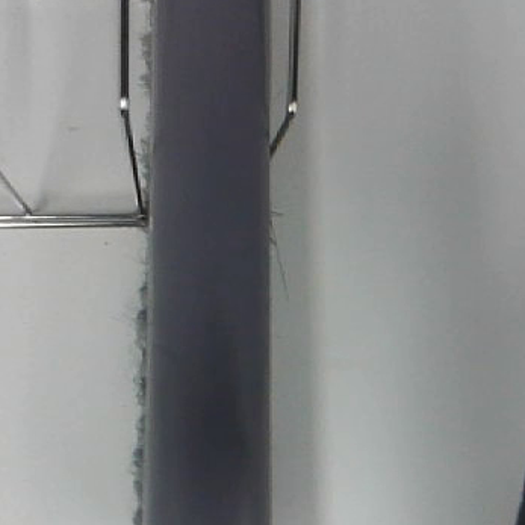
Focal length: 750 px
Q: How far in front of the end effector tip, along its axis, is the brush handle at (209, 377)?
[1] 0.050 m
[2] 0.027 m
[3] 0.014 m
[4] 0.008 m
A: [1] 0.050 m
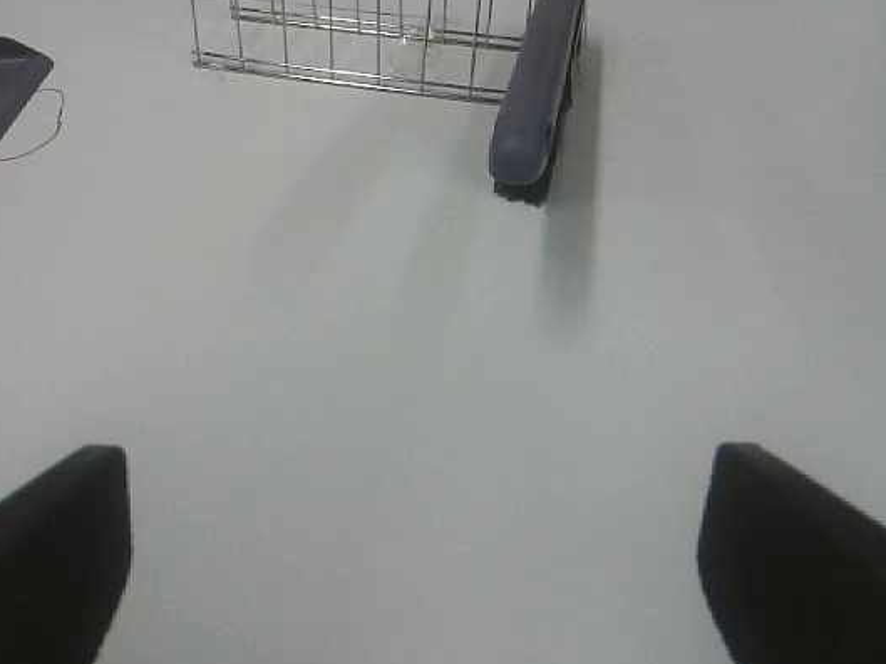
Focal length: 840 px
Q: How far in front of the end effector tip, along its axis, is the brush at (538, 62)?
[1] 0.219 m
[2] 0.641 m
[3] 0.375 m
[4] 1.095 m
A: [3] 0.375 m
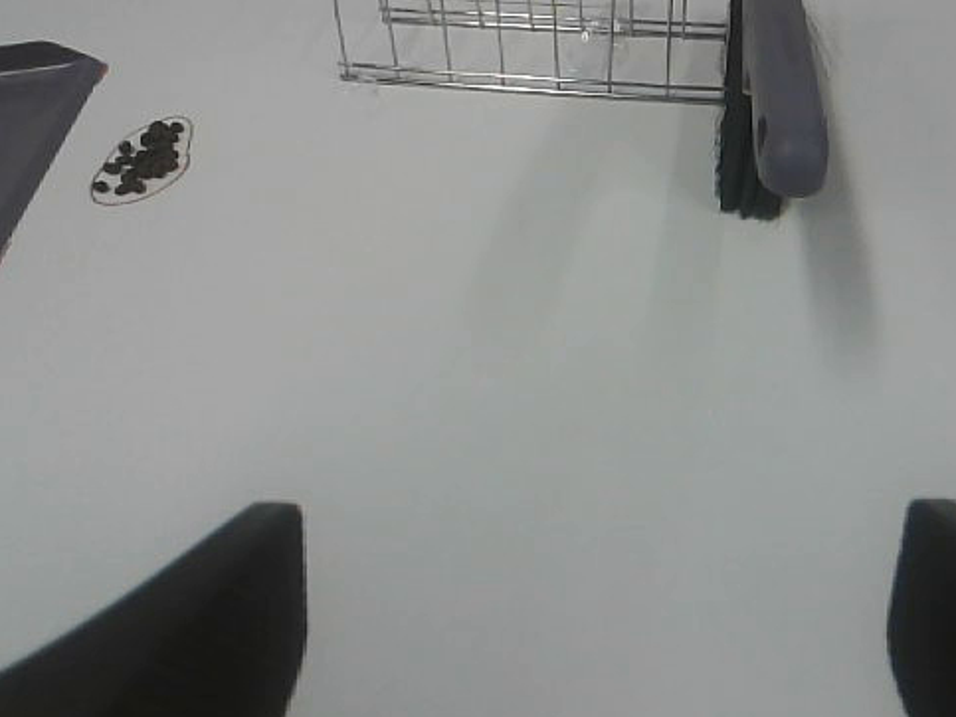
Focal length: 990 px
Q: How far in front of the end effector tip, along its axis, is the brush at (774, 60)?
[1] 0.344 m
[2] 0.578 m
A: [1] 0.344 m
